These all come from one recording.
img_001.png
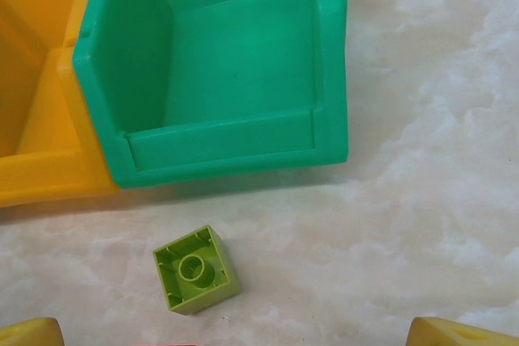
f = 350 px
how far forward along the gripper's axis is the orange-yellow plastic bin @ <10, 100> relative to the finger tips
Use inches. 7.9
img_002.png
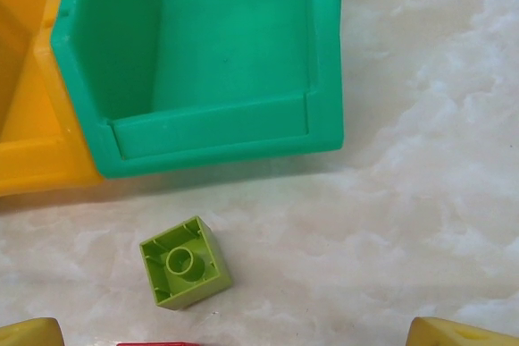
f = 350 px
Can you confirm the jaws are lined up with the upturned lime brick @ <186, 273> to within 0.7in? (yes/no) no
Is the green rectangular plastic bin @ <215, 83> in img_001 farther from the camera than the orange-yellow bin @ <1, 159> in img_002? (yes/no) yes
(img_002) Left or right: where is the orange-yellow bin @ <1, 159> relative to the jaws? left
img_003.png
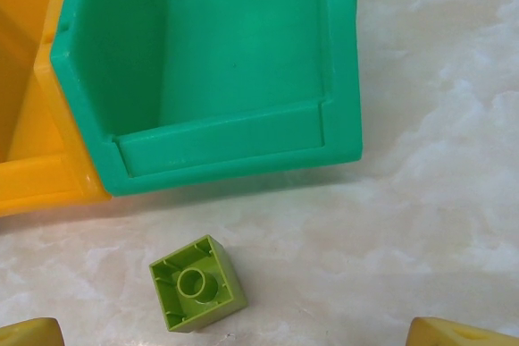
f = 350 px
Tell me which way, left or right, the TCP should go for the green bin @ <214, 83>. left
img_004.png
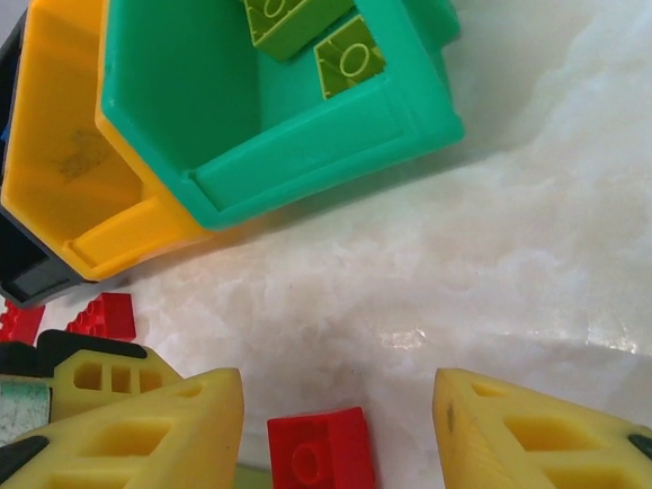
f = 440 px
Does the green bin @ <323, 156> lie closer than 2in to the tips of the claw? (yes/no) no
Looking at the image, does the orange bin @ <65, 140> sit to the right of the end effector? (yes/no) no
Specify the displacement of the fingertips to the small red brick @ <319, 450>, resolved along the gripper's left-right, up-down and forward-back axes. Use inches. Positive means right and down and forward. -0.2, 2.5, 1.3
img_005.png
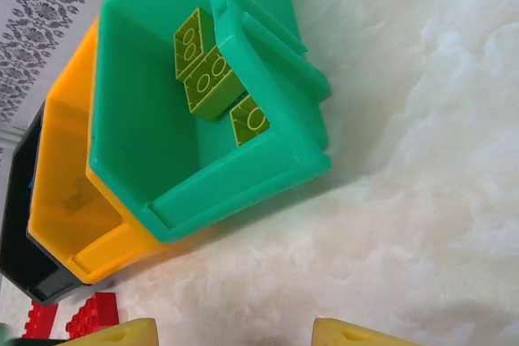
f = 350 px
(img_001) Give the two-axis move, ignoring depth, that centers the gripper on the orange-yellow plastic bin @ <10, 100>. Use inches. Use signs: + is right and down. -6.6, -1.1
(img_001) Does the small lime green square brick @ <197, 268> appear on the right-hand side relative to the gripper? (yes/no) no
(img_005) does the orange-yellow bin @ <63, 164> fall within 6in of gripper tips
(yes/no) no
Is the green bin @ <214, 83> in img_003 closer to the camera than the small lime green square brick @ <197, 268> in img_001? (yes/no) no
